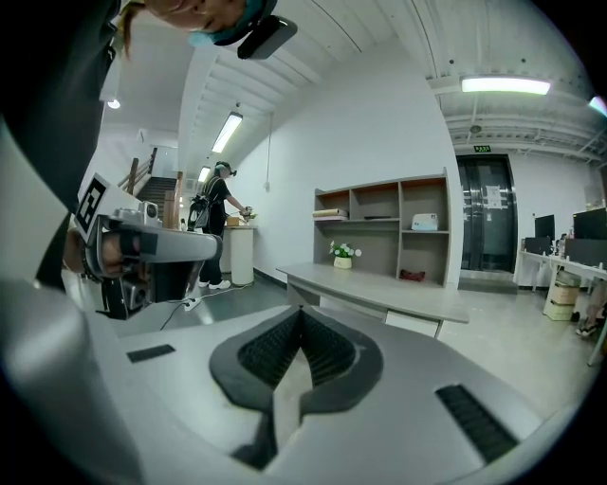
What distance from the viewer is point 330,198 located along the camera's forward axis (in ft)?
3.835

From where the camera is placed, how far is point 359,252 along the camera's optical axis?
1011 millimetres

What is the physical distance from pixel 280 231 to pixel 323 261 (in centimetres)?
75.6

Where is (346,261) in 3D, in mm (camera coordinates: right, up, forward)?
(312, -177, 1005)

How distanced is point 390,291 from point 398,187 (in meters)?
0.566

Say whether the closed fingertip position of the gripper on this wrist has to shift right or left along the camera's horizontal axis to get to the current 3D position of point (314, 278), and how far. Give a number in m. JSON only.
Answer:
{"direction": "right", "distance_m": 0.069}

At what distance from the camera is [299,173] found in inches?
58.74

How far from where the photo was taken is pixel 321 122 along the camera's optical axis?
1.233 meters

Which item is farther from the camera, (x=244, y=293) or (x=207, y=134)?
(x=207, y=134)

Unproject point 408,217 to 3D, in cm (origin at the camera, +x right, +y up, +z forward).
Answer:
(65.0, 12.4, 77.2)

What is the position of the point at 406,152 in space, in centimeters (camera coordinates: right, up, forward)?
(68.3, 56.8, 74.9)

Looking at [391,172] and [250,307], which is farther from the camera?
[250,307]

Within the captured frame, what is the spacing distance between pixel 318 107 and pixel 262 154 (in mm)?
1168

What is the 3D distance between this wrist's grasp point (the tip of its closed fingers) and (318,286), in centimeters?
68.3

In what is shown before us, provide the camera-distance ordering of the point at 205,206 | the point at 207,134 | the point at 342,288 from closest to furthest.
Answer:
the point at 342,288, the point at 205,206, the point at 207,134

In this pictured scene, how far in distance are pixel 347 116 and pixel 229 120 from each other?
1.678 meters

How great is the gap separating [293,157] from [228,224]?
3.585 feet

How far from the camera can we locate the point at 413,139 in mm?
702

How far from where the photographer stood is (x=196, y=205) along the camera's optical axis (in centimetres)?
136.7

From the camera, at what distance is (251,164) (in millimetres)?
2346

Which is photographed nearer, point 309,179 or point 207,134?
point 309,179

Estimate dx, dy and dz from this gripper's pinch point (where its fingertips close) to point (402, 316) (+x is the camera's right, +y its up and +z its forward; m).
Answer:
(0.390, -0.255, 0.342)

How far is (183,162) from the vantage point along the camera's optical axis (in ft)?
9.115

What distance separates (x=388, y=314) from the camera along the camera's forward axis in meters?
0.490

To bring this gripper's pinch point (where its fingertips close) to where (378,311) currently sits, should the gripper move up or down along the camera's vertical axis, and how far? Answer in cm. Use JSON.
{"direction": "down", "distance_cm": 25.4}

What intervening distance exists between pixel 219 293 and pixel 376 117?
7.408ft

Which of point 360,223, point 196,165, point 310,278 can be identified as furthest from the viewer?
point 196,165
